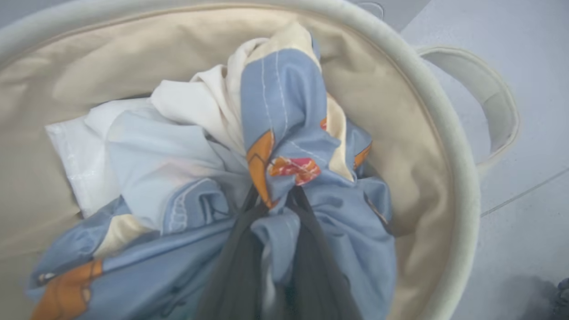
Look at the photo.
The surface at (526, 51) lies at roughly 425 mm from the camera.
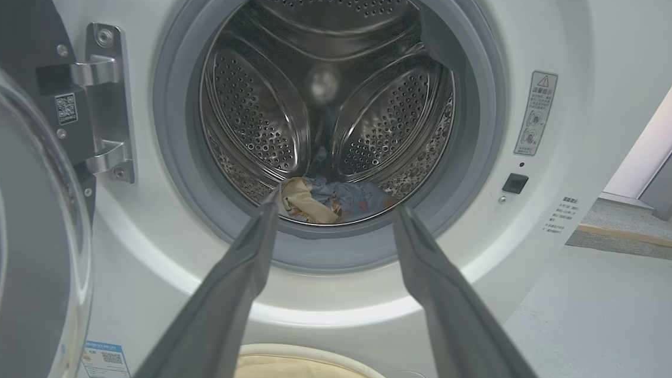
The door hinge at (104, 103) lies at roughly 241 mm from the camera.
